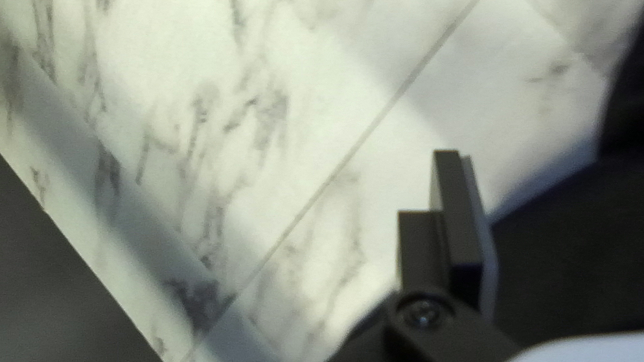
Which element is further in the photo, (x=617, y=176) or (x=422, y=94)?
(x=422, y=94)

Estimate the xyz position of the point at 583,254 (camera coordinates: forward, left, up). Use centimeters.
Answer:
(26.8, -10.1, -2.8)

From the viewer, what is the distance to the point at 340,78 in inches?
13.06

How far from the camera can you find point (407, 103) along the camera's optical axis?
31.1 centimetres

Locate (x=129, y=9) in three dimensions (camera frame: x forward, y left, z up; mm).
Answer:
(419, 110, 99)

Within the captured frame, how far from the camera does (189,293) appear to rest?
0.52 meters

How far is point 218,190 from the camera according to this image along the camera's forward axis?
0.44 meters

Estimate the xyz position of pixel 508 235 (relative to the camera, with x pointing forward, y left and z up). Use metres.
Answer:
(0.288, -0.077, -0.022)

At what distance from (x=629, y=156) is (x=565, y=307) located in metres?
0.08

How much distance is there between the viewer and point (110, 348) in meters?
0.62

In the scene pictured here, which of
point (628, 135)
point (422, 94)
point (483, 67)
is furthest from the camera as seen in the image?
point (422, 94)

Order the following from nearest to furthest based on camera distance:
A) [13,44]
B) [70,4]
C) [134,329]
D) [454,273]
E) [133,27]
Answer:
[454,273]
[133,27]
[70,4]
[13,44]
[134,329]

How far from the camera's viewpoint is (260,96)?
37.5cm

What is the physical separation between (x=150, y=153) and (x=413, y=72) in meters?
0.23

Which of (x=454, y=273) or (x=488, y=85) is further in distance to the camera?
(x=488, y=85)

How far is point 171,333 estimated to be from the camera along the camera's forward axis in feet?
1.87

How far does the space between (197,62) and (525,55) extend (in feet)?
0.65

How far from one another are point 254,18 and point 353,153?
0.08 m

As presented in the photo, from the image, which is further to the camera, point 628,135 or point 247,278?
point 247,278

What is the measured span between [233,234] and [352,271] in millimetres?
96

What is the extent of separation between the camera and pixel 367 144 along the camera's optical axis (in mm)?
338

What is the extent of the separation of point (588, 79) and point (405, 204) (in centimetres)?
11.5

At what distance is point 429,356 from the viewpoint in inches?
3.86
